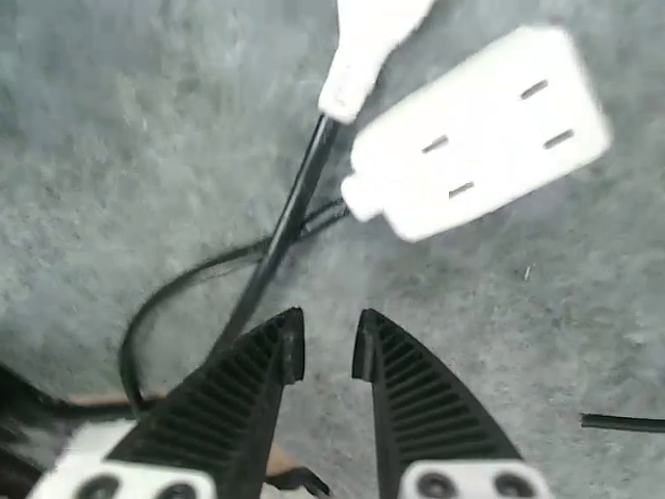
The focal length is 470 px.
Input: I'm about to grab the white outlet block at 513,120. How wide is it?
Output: ~1.2 inches.
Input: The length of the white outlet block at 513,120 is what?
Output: ~2.3 inches.
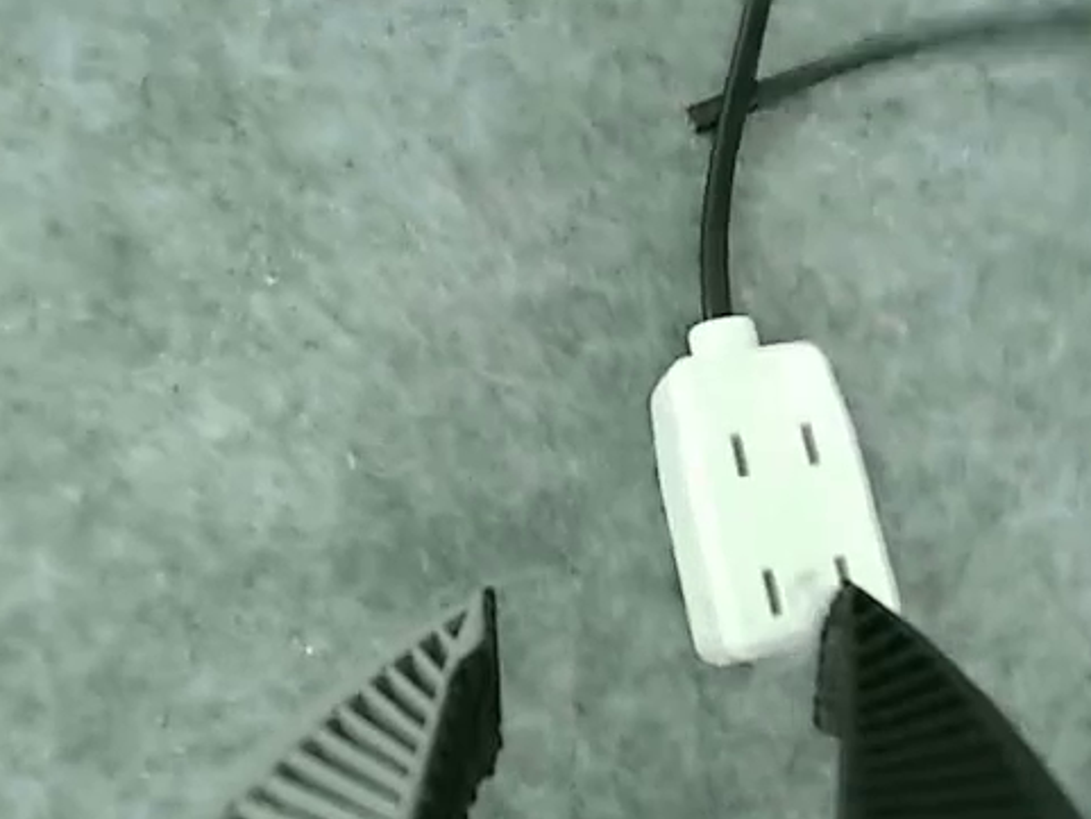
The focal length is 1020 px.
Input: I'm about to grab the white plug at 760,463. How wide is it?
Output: ~1.3 inches.
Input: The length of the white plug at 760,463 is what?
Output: ~2.2 inches.
